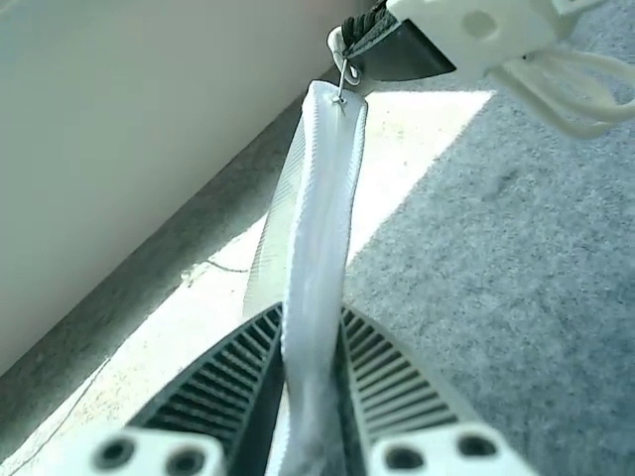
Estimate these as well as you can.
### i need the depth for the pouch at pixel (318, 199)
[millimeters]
131 mm

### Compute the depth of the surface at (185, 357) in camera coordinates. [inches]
13.6 in

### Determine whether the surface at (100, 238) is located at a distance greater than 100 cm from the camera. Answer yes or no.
no

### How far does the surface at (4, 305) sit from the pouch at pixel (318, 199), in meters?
0.453 m

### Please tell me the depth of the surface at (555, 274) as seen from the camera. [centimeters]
25.4 cm

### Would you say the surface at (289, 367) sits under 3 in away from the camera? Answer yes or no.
no

